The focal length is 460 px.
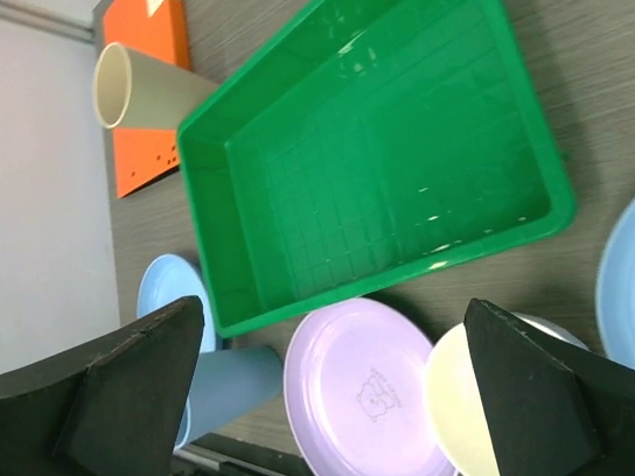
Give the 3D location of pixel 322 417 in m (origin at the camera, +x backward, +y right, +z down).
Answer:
(-0.455, 0.005, 0.181)

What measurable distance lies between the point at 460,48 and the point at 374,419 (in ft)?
1.079

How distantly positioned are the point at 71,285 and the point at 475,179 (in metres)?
0.726

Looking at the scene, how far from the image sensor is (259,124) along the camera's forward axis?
52.0 cm

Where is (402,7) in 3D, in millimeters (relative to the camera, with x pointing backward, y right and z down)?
(-390, 72, -196)

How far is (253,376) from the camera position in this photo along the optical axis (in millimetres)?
474

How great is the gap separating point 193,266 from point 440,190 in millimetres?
347

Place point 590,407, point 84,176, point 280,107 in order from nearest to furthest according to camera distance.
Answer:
1. point 590,407
2. point 280,107
3. point 84,176

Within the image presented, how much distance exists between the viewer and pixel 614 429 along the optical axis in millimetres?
67

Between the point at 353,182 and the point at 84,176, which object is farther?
the point at 84,176

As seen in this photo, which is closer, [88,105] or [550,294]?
[550,294]

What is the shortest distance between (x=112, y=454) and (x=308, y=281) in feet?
1.253

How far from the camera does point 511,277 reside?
0.331 metres

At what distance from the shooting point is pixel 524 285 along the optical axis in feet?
1.068

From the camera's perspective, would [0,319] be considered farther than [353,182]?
Yes

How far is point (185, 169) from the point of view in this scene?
525mm

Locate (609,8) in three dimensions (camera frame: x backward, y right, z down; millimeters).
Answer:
(-286, 187, -147)

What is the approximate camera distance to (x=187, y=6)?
0.623 metres

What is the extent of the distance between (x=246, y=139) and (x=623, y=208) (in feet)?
1.275

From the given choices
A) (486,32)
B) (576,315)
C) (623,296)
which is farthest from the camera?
(486,32)

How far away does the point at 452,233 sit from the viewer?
36.2 cm

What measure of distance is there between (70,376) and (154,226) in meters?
0.650

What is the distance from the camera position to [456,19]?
35.7 centimetres
